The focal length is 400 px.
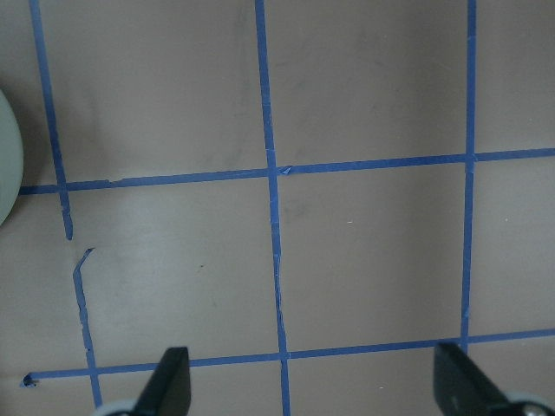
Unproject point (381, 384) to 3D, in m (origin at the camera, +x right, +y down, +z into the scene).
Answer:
(0.136, 0.233, 0.534)

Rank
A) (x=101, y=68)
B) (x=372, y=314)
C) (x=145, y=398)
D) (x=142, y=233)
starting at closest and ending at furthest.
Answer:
1. (x=145, y=398)
2. (x=101, y=68)
3. (x=142, y=233)
4. (x=372, y=314)

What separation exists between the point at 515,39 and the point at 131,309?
553 mm

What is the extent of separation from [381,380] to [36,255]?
46.3cm

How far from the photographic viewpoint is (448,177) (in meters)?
0.48

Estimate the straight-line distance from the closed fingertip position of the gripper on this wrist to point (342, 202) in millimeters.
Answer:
335

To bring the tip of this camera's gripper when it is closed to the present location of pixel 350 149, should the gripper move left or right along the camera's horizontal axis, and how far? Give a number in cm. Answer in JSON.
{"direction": "right", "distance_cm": 7.2}

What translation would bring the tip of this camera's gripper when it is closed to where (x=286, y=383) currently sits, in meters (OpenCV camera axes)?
(-0.002, 0.171, 0.368)

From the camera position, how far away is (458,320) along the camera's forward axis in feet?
1.71

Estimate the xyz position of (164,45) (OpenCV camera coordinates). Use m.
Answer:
(-0.125, -0.180, 0.440)

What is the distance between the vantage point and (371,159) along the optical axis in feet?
1.55

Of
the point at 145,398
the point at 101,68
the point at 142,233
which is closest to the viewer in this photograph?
the point at 145,398

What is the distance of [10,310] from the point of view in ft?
1.62

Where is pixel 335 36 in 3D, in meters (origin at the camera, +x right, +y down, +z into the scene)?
(0.063, -0.191, 0.445)

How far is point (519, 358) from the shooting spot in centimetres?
53.5

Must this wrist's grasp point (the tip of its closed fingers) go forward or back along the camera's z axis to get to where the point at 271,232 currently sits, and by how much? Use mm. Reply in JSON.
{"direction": "forward", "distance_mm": 327}

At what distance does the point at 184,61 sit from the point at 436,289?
1.338 feet

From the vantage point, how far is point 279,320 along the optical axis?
51.0 centimetres

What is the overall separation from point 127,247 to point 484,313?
457 millimetres

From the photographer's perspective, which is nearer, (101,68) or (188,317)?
(101,68)

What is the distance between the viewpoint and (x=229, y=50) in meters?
0.44

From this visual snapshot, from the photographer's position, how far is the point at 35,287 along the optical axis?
489mm

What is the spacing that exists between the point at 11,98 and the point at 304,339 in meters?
0.45

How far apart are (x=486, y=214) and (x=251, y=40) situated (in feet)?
1.14

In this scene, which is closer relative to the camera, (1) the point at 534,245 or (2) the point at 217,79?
(2) the point at 217,79

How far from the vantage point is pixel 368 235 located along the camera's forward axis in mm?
491

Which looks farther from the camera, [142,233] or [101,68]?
[142,233]
